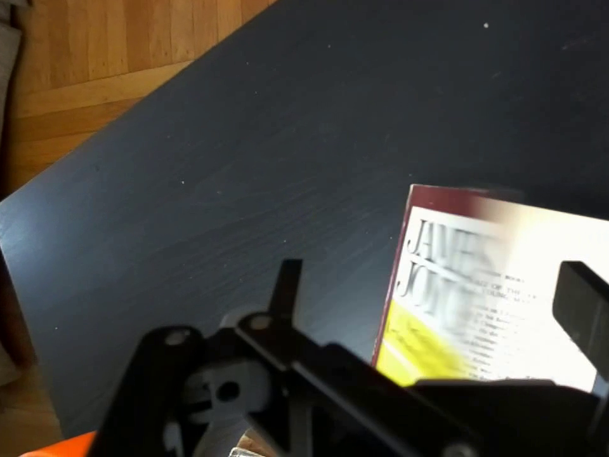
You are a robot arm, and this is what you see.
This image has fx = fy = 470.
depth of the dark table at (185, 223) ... 13 in
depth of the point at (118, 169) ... 13 in
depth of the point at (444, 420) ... 3 in
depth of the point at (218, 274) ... 12 in
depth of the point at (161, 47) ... 35 in
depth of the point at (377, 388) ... 3 in
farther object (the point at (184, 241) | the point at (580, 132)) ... the point at (184, 241)
